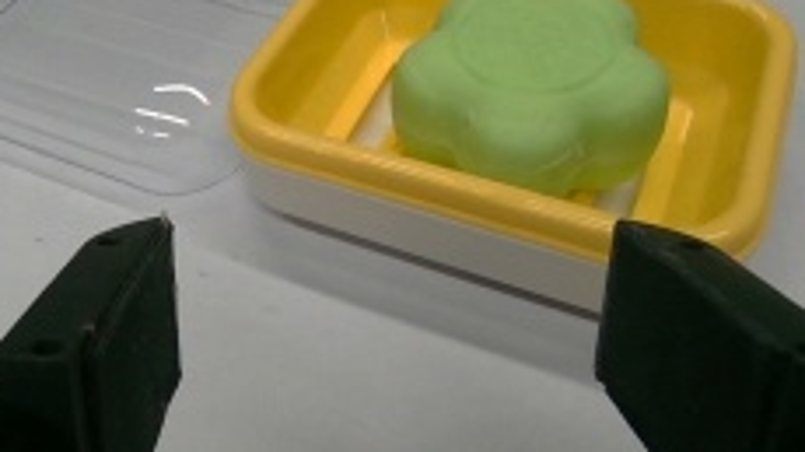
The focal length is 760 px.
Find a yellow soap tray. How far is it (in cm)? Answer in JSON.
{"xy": [334, 176], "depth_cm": 18.3}
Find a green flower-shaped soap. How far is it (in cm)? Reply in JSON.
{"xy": [530, 85], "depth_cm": 17.1}
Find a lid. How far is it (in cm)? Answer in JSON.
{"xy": [75, 54], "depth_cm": 27.3}
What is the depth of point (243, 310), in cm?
19.9
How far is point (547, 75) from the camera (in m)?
0.172
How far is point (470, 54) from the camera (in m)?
0.179
